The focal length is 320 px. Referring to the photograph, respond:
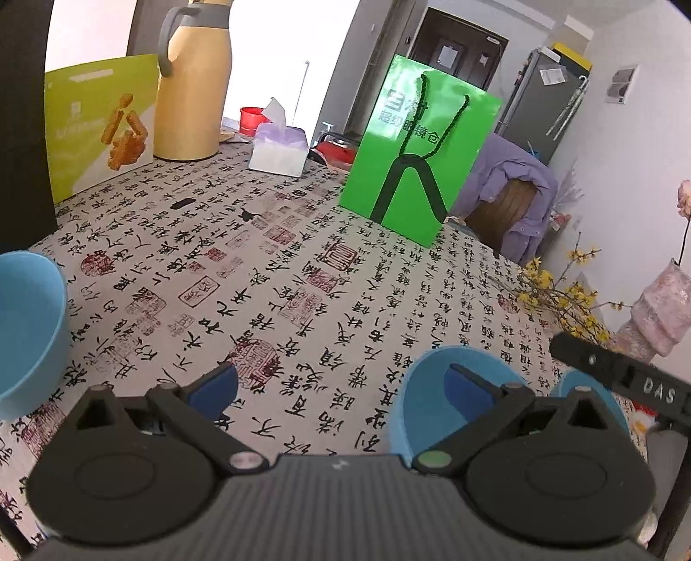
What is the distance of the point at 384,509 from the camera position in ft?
0.15

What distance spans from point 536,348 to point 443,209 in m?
0.27

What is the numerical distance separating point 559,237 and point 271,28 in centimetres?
295.4

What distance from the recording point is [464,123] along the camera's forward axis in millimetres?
411

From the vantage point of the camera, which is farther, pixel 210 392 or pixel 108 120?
pixel 108 120

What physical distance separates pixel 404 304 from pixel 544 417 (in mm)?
333

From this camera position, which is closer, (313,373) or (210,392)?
(210,392)

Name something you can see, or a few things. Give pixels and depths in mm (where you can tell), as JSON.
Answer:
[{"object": "pink vase", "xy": [661, 311]}, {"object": "calligraphy-print desk", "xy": [328, 276], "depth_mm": 403}]

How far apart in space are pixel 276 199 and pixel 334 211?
3.90 inches

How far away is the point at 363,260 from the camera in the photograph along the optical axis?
45.4 centimetres

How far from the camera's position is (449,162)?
1.485 feet

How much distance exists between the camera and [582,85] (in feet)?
6.13

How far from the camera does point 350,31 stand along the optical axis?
83.18 inches

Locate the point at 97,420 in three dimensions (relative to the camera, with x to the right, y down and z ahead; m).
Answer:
(-0.073, 0.040, 0.070)

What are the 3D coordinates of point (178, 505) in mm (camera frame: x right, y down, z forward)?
(-28, 38, 41)

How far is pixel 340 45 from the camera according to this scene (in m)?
2.16

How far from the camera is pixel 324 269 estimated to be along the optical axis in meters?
0.41
